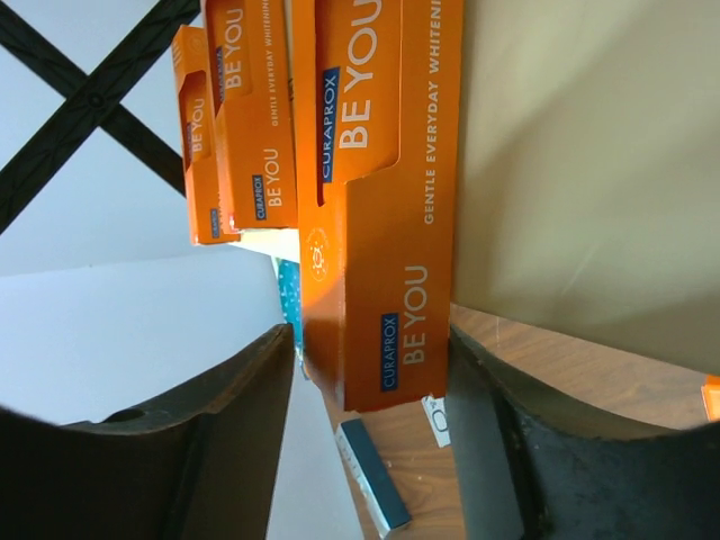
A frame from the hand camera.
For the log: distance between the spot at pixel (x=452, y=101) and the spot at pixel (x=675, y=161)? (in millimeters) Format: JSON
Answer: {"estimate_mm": 55}
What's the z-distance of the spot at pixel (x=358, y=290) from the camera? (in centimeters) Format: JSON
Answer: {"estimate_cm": 11.4}
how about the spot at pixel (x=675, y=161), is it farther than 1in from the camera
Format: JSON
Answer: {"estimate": true}
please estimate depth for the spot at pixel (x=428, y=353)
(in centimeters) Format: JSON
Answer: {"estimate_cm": 12.5}
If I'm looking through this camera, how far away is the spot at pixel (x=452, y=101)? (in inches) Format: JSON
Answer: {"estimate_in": 4.4}
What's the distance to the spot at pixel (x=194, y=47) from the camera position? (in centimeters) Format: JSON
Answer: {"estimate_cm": 31.9}
